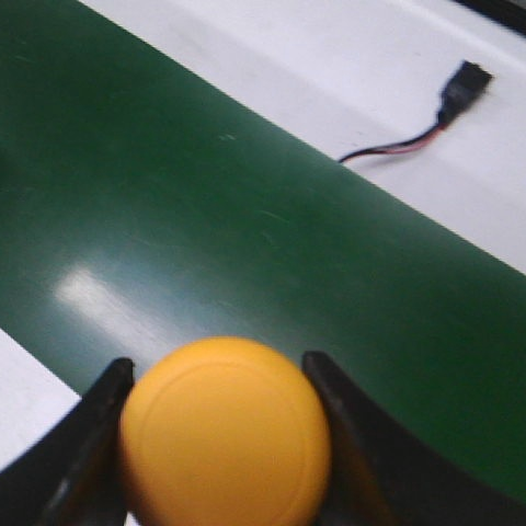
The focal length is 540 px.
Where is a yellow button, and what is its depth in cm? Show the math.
Position in the image: (225, 446)
Endpoints: (121, 431), (328, 431)
Span in the image = 328 − 121 = 207 px
Actual span ≈ 3.5 cm
Depth = focal length × actual span ÷ span in the image = 540 × 3.5 ÷ 207 = 9.1 cm
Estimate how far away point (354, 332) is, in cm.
21.6
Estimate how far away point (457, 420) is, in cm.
20.3
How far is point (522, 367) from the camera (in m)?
0.21
